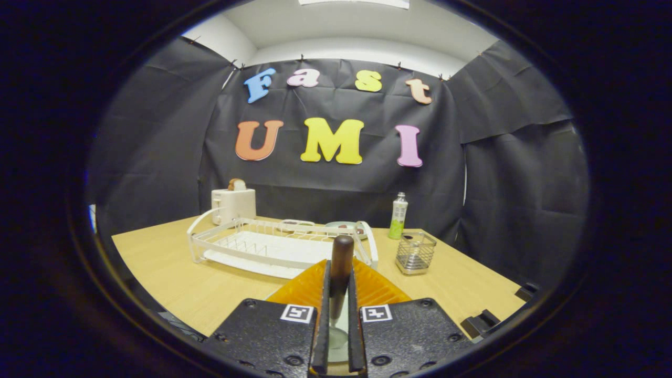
greater camera distance (point [264, 255], point [209, 197]) ... point [209, 197]
point [317, 206] to point [209, 197] straight line ... 73 centimeters
point [317, 206] camera range ... 92 centimeters
